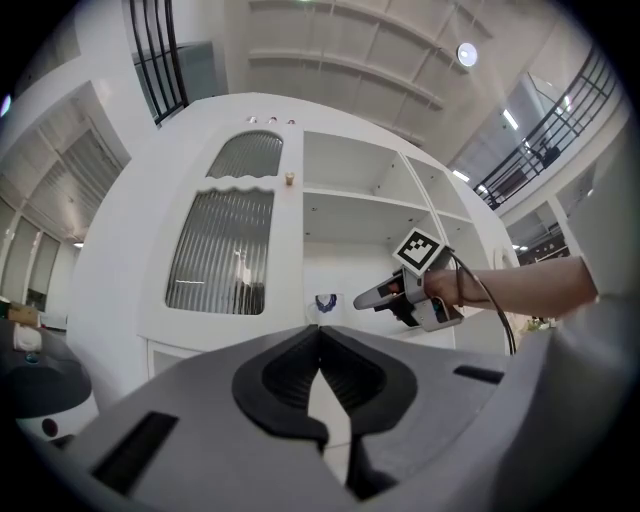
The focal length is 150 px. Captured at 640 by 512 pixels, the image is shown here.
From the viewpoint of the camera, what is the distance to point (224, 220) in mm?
262

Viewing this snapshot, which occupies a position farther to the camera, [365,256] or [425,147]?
[425,147]

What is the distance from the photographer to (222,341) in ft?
0.59

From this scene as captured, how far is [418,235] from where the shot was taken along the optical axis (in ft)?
0.74

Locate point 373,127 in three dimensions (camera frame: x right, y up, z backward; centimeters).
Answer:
(54.8, 129.3, -123.5)

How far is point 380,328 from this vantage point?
47.7 centimetres

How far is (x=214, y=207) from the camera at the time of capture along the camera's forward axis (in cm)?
26.9

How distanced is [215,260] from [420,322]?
1.158 ft

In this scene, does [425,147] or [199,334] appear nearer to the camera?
[199,334]

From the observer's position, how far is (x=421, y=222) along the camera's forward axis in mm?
441

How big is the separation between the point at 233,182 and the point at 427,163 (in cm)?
79.2

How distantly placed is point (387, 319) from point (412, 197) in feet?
1.48

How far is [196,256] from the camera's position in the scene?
0.23 m

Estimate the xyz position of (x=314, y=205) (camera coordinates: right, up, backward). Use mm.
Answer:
(-14, 122, -373)

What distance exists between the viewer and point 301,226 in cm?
27.5

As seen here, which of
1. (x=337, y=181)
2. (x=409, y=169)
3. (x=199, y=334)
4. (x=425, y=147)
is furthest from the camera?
(x=425, y=147)

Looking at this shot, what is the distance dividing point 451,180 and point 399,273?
2.373ft

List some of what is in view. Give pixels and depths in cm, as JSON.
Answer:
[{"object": "cup", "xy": [325, 304], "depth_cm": 35.4}]
